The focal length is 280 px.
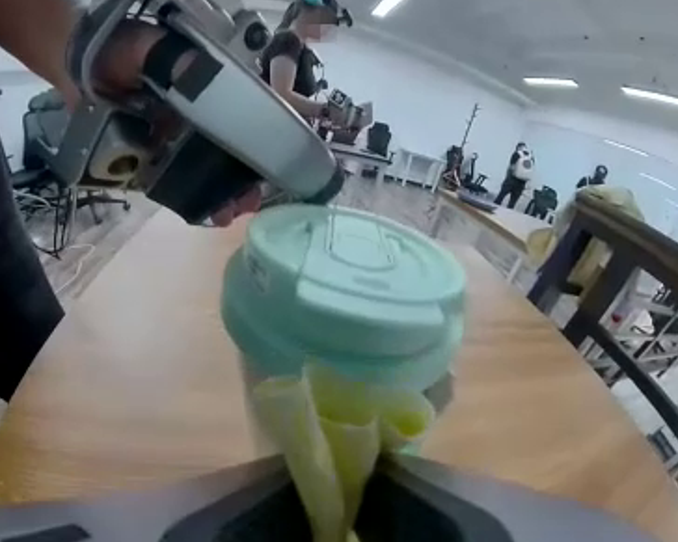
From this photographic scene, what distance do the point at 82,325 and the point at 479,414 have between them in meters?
0.449

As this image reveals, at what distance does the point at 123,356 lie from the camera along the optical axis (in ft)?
0.766

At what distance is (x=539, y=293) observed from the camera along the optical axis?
60.9 centimetres

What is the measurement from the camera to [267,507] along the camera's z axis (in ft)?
0.192

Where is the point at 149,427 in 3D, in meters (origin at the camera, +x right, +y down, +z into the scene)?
(-0.157, 0.123, 0.181)

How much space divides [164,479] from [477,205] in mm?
1540

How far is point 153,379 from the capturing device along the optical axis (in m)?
0.223

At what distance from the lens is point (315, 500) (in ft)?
0.227

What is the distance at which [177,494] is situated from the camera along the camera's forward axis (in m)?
0.055

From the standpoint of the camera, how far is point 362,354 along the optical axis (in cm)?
8.6

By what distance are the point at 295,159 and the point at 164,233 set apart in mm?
479

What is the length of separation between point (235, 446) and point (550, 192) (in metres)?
5.127

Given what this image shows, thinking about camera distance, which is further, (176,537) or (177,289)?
(177,289)

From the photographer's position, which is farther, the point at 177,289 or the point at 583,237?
the point at 583,237

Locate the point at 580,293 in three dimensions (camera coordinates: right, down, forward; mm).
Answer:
(645, 39, 611)

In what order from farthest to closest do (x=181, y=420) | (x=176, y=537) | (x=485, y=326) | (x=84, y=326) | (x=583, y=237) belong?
(x=583, y=237)
(x=485, y=326)
(x=84, y=326)
(x=181, y=420)
(x=176, y=537)

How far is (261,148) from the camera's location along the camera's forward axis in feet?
0.352
